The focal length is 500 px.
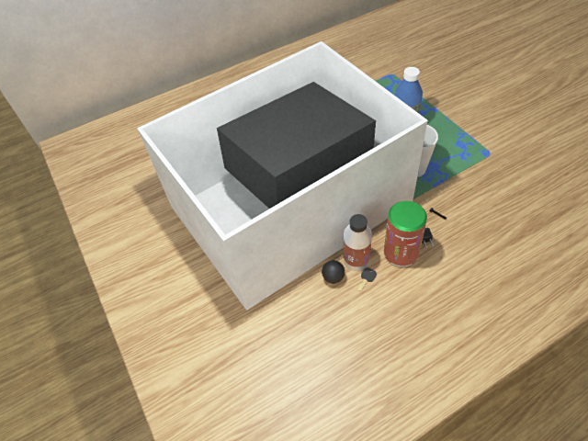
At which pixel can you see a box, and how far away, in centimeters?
[294,142], 83.9 centimeters

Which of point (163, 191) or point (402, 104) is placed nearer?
point (402, 104)

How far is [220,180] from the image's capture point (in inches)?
42.42

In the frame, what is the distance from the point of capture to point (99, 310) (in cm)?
170.7

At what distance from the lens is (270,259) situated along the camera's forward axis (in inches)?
32.61

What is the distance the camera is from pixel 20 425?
1.496 m

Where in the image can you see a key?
(367,277)

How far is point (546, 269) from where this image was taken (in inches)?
35.32

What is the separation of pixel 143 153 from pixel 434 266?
69.2 centimetres

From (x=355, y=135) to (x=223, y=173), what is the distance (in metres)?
0.334

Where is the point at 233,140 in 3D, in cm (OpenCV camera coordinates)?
(-10.2, -13.7, 85.1)

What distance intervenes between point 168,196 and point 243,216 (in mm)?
153

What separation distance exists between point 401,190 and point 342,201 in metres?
0.166

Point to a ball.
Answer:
(333, 272)

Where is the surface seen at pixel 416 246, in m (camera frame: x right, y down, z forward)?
(0.217, 0.046, 0.874)

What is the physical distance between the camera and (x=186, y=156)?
97.6cm

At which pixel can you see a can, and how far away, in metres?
(404, 233), 0.835 metres

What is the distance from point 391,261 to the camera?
917 millimetres

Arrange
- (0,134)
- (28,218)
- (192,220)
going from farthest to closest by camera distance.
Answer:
(0,134)
(28,218)
(192,220)

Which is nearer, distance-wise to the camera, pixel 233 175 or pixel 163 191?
pixel 233 175

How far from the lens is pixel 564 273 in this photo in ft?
2.919
